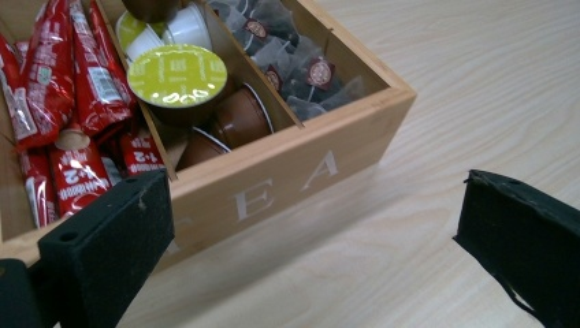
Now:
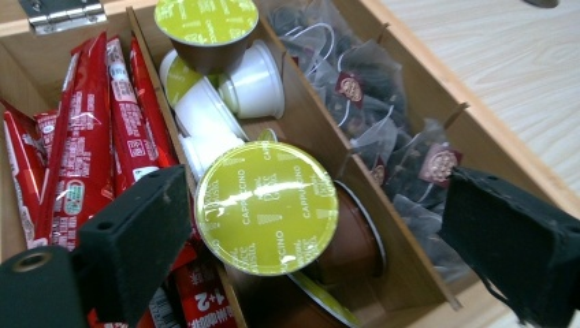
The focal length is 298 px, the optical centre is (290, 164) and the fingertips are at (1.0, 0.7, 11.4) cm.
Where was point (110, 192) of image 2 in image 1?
[71, 79]
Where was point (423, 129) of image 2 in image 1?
[307, 51]
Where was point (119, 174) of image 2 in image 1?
[78, 73]
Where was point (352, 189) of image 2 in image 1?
[251, 86]
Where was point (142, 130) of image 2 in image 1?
[97, 51]
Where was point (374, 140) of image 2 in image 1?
[270, 57]
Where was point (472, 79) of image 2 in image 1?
[374, 41]
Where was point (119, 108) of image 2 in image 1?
[79, 37]
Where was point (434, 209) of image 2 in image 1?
[318, 106]
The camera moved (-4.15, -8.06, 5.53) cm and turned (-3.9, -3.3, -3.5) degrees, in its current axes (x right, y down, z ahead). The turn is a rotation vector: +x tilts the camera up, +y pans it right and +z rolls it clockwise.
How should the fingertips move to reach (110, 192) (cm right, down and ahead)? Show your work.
Match in image 1: (71, 79)
Lens distortion: small
With the camera's turn undone = (71, 79) rotated by (3.9, 3.3, 3.5) degrees = (98, 48)
Parallax in y = 48 - 192 = -144 px
Pixels from centre = 48 - 164 = -116 px
Depth = (focal length * move down - pixels from centre * move ahead) / parallax = (298 * (-8.06) - (-116) * 5.53) / (-144) = (-2401.88 - (-641.48)) / (-144) = -1760.4 / (-144) = 12.2 cm
Right of the camera = (x - centre x) * depth / focal length = (110 - 290) * 12.2 / 298 = -7.4 cm
Down from the camera = (y - centre y) * depth / focal length = (192 - 164) * 12.2 / 298 = 1.1 cm
Offset = (right, down, depth) - fingertips = (-7.4, 1.1, 12.2) - (1.0, 0.7, 11.4) = (-8.4, 0.4, 0.8) cm
Between the fingers? no
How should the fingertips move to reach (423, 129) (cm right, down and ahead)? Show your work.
Match in image 1: (307, 51)
Lens distortion: small
With the camera's turn undone = (307, 51) rotated by (3.9, 3.3, 3.5) degrees = (333, 28)
Parallax in y = 28 - 129 = -101 px
Pixels from centre = 28 - 164 = -136 px
Depth = (focal length * move down - pixels from centre * move ahead) / parallax = (298 * (-8.06) - (-136) * 5.53) / (-101) = (-2401.88 - (-752.08)) / (-101) = -1649.8 / (-101) = 16.3 cm
Right of the camera = (x - centre x) * depth / focal length = (423 - 290) * 16.3 / 298 = 7.3 cm
Down from the camera = (y - centre y) * depth / focal length = (129 - 164) * 16.3 / 298 = -1.9 cm
Offset = (right, down, depth) - fingertips = (7.3, -1.9, 16.3) - (1.0, 0.7, 11.4) = (6.3, -2.6, 4.9) cm
Between the fingers? no
